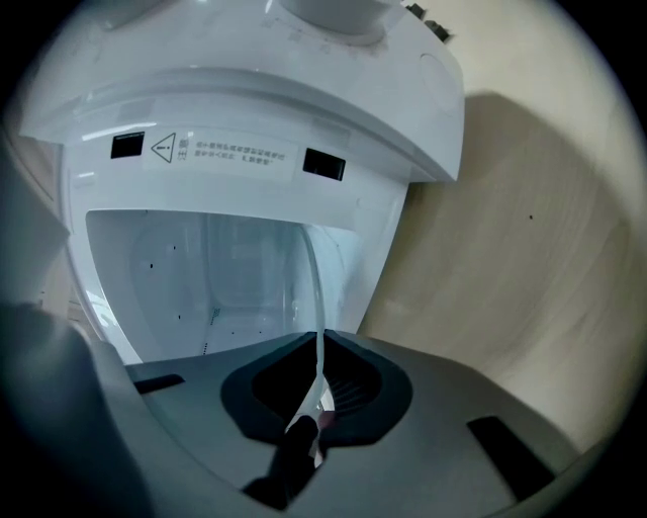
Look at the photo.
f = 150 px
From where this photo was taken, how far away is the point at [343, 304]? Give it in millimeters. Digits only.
132
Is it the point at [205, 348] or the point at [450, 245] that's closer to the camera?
point at [450, 245]
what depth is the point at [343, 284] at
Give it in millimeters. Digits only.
133
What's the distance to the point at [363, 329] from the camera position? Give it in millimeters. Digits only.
168
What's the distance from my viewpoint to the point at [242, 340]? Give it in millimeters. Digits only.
302
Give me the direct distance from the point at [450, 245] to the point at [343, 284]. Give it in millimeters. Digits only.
92
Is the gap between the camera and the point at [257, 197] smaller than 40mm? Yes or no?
No
